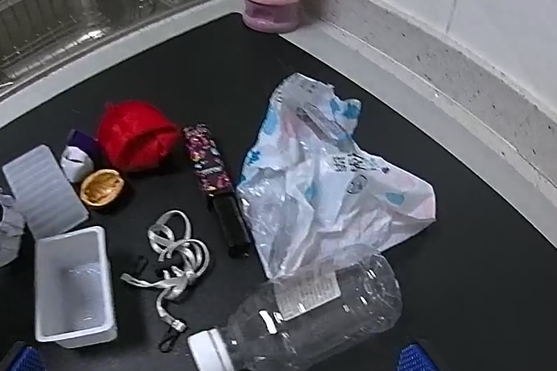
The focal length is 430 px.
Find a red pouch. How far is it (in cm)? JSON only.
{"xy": [136, 138], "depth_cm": 33.2}
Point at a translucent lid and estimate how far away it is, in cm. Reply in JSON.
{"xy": [46, 193], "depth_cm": 35.4}
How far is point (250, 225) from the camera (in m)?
0.327
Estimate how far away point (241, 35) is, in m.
0.483
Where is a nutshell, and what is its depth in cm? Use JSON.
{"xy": [101, 190], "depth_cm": 34.8}
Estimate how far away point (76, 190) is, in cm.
36.0
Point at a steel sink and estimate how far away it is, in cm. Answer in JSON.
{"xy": [53, 16], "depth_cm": 71.8}
